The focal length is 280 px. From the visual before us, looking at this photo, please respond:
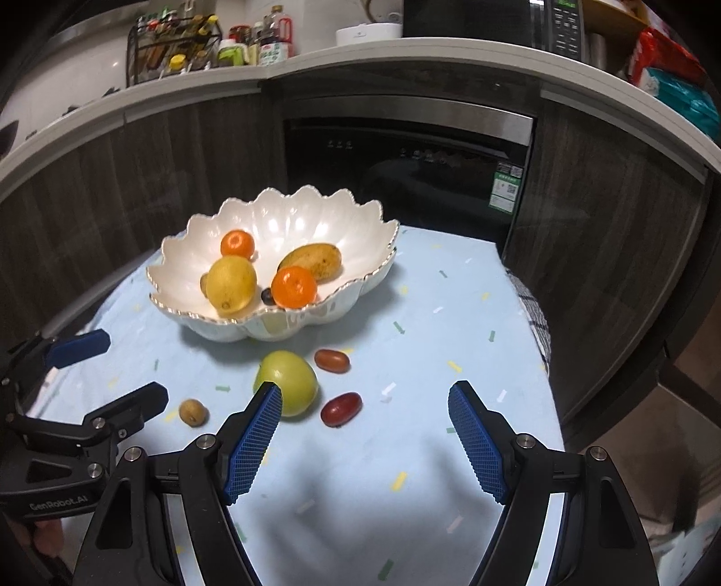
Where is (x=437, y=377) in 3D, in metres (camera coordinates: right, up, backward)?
(0.061, -0.056, -0.224)

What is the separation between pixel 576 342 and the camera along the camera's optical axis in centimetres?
43.0

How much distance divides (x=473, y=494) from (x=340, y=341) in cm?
17.4

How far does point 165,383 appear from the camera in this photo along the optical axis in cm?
20.6

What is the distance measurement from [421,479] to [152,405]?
0.559 ft

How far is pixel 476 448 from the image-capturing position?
0.08m

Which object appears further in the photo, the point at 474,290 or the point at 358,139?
the point at 358,139

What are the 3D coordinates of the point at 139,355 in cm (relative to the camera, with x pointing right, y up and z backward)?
(-24.3, -4.9, -22.4)

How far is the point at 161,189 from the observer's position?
1.501 feet

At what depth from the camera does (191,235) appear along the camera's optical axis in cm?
31.2

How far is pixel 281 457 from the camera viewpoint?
170 millimetres

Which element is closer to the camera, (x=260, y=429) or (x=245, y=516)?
(x=260, y=429)

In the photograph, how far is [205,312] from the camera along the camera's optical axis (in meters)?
0.26

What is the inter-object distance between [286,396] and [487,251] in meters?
0.34

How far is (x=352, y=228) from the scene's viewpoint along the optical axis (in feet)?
1.16

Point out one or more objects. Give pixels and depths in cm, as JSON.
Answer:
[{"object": "green apple", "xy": [289, 374], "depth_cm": 17.9}, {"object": "white scalloped bowl", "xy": [289, 217], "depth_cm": 38.1}, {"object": "small brown longan", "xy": [193, 411], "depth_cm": 17.4}]

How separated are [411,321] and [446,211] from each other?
1.003 feet

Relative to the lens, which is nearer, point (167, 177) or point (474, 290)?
point (474, 290)
